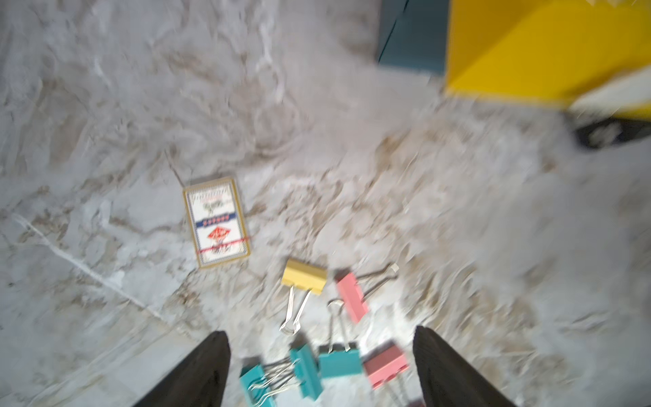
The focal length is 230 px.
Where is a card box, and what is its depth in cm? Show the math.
Pixel: (217, 221)
Edges: (207, 180), (225, 261)
Size in pixels = sqrt((225 - 207)^2 + (261 - 180)^2) = 83 px
Physical size: about 9.1 cm
Depth = focal length * physical size / size in pixels = 230 * 9.1 / 83 = 25.2 cm
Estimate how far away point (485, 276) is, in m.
0.310
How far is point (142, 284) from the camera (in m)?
0.271
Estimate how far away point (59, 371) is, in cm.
25.8
